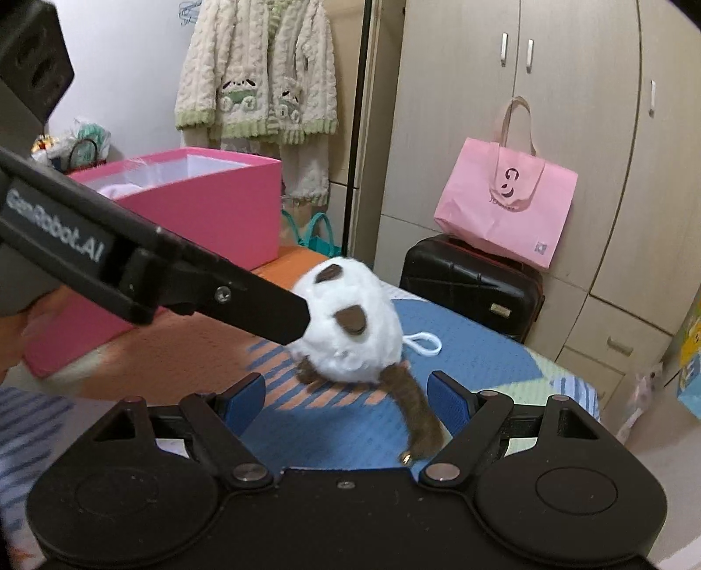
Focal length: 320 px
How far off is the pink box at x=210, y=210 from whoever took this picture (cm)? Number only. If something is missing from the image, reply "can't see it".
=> 25.5
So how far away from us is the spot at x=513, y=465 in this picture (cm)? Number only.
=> 5.3
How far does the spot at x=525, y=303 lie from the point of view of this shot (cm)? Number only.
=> 66.0
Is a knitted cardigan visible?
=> Yes.
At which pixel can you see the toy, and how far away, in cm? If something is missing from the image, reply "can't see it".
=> x=350, y=333, 18.3 centimetres
